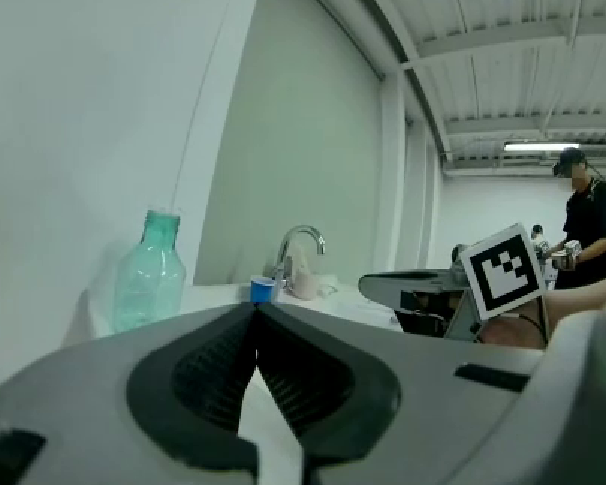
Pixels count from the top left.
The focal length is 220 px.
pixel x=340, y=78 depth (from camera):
1.24 m.
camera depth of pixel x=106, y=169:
0.33 m.
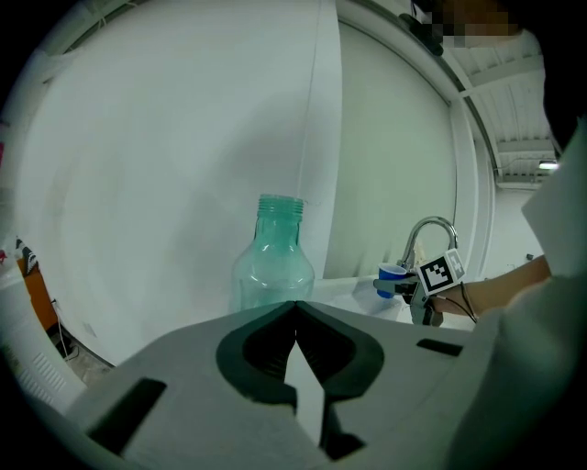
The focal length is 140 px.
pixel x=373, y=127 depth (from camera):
0.47 m.
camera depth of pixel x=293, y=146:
0.29 m.
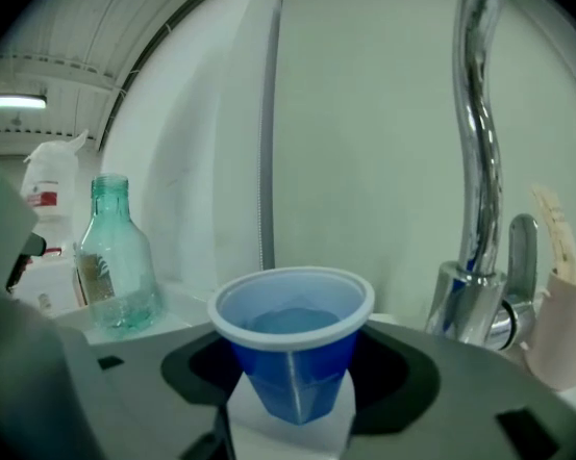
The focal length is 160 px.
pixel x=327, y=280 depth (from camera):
0.09 m.
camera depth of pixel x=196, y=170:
0.23 m.
